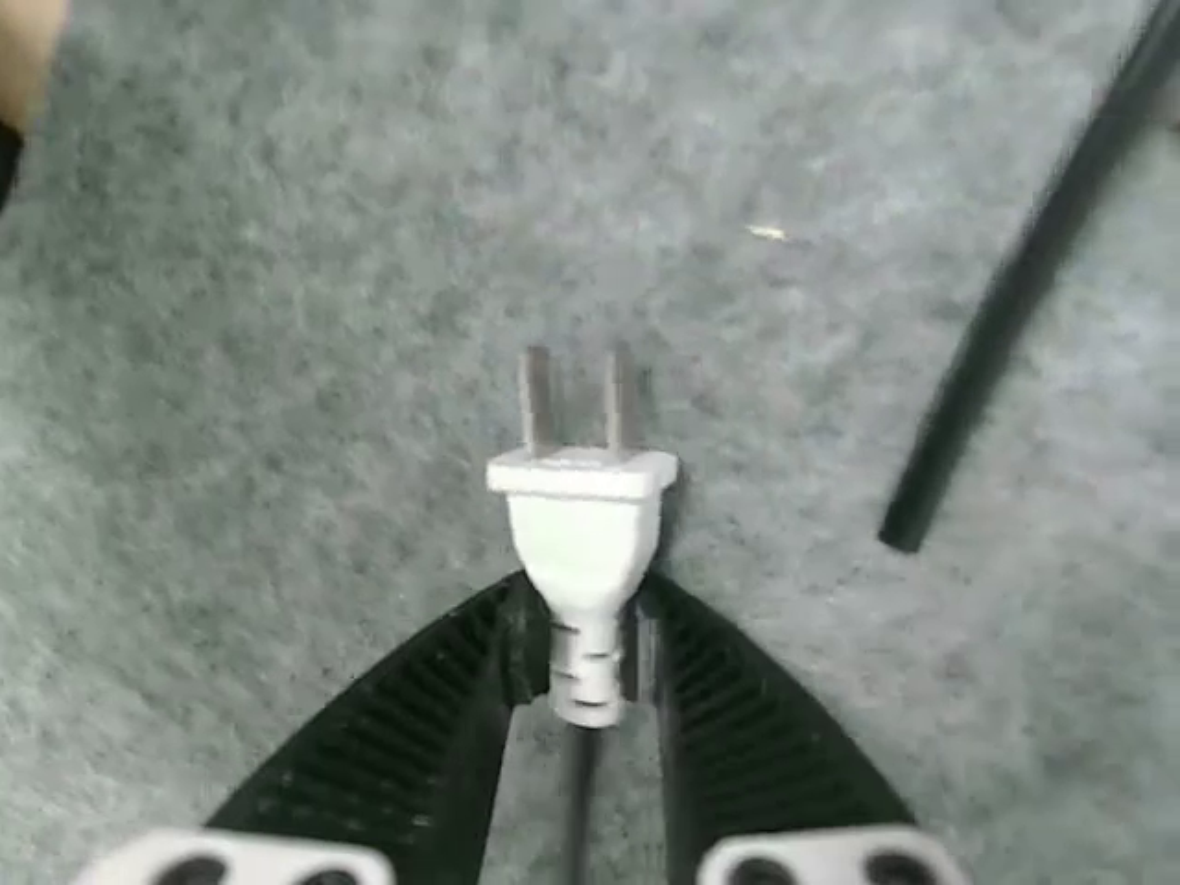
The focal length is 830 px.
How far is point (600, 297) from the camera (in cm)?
11.6
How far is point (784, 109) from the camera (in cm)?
10.3
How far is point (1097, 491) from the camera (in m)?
0.10
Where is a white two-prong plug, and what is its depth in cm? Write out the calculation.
Pixel: (583, 506)
Opposite edges: (508, 516), (654, 550)
Apparent size = √((654 − 508)² + (550 − 516)²) = 150 px
Real size ≈ 2.0 cm
Distance from the camera = focal length × real size ÷ apparent size = 830 × 2.0 ÷ 150 = 11.1 cm
